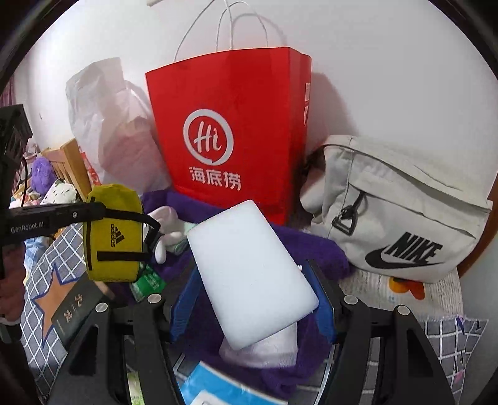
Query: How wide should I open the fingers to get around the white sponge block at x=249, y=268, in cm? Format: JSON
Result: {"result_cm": 4.9}
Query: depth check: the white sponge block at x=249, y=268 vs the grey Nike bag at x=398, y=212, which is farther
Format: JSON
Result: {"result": "grey Nike bag"}
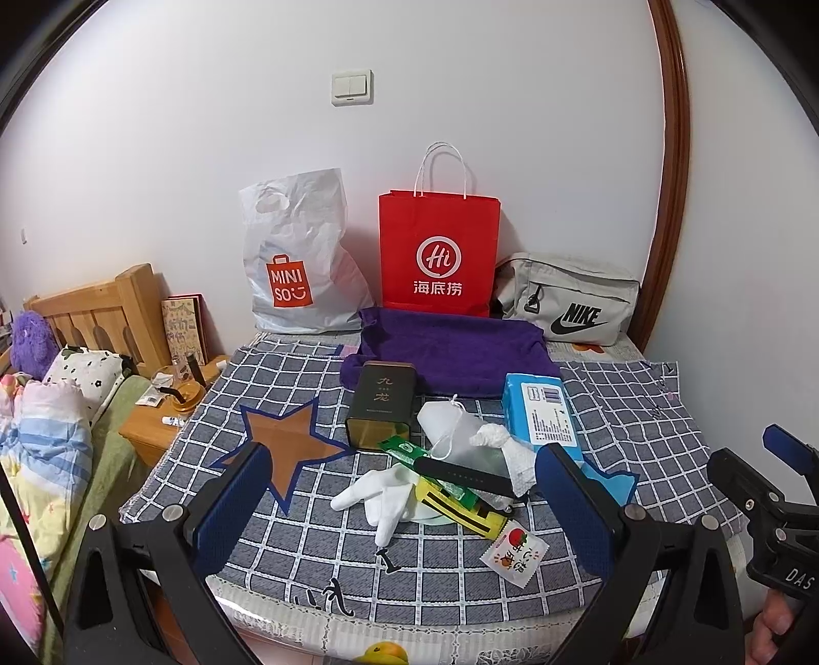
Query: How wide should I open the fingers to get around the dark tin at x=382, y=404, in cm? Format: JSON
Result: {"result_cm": 7.9}
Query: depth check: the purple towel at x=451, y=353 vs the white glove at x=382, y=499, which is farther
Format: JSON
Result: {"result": "purple towel"}
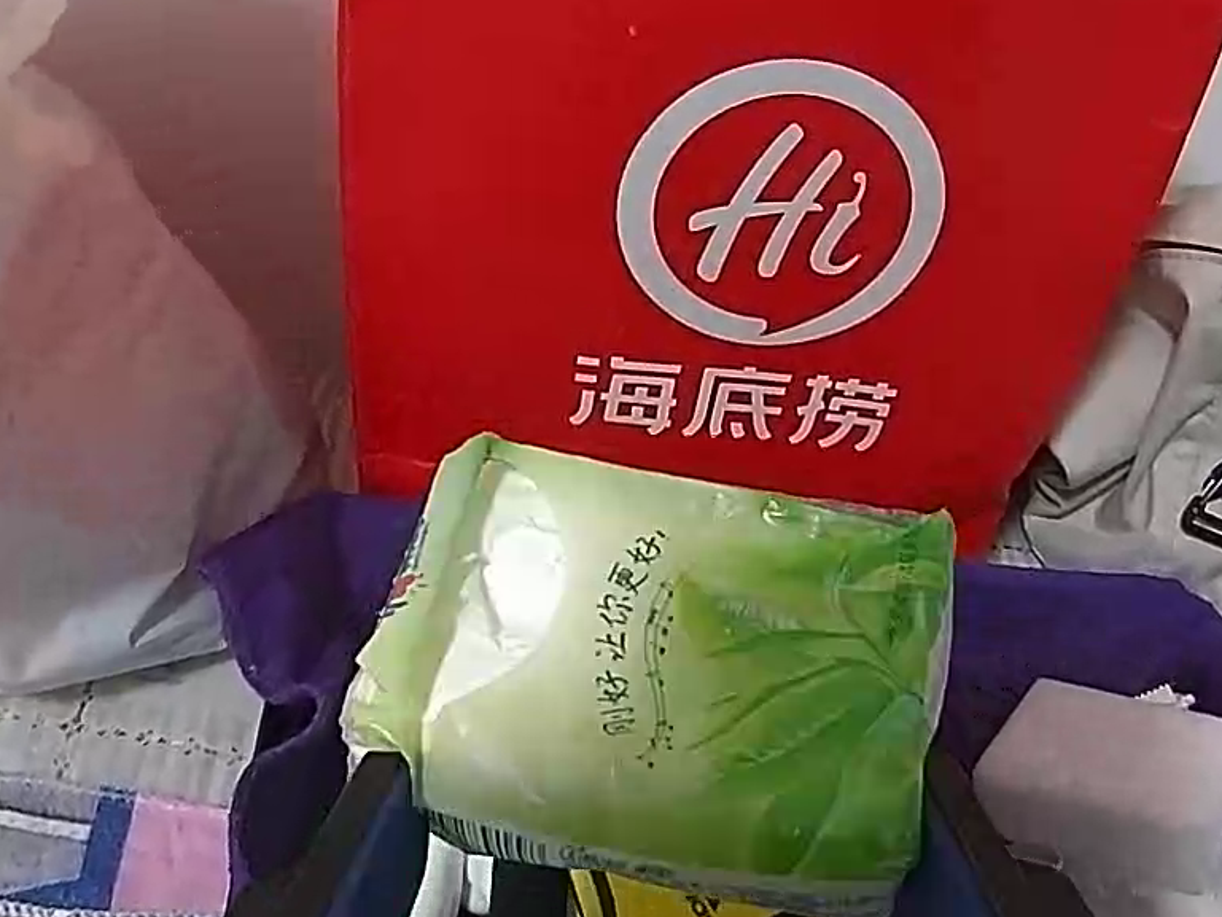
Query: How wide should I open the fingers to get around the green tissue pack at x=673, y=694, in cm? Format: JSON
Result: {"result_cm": 7.0}
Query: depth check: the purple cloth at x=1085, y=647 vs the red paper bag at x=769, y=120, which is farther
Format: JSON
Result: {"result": "purple cloth"}
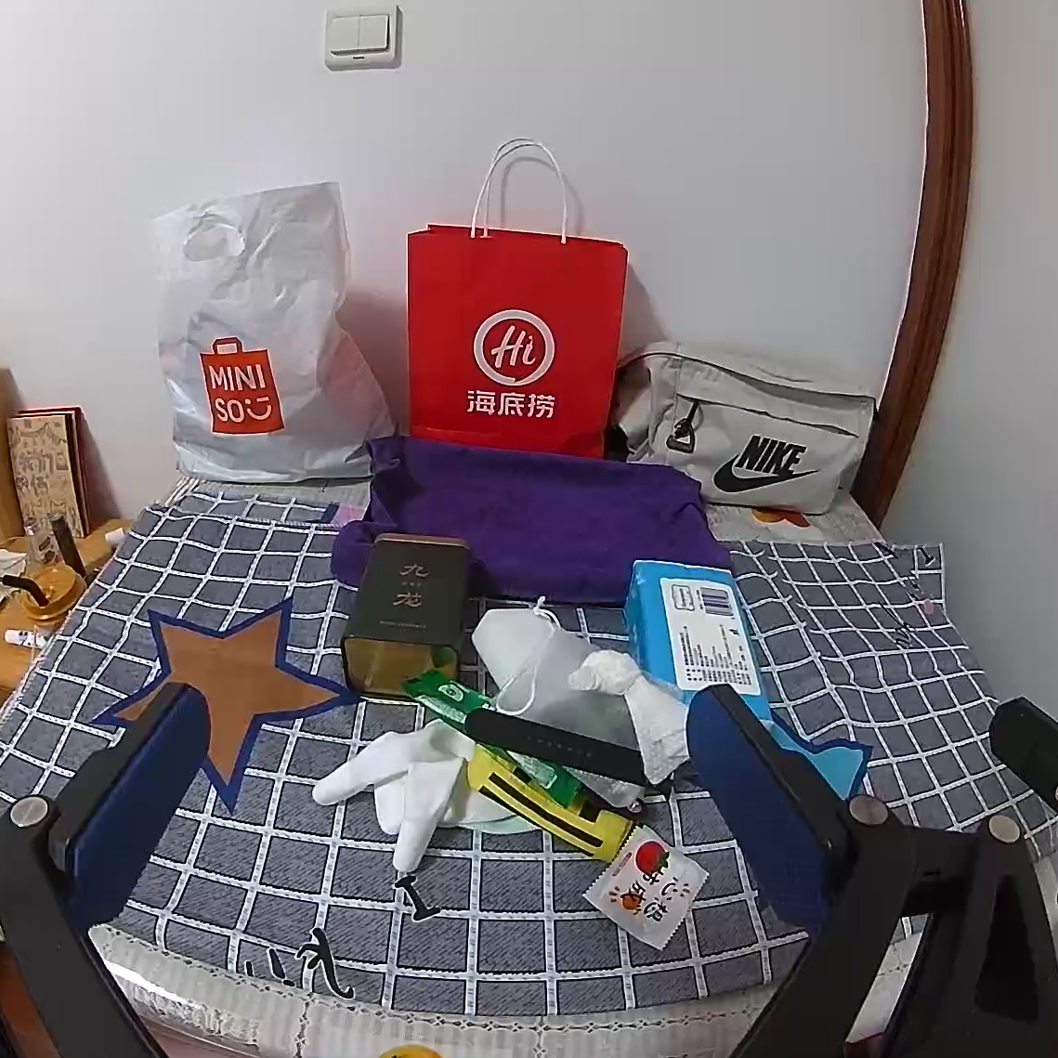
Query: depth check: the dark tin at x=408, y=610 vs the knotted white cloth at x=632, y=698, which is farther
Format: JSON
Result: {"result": "dark tin"}
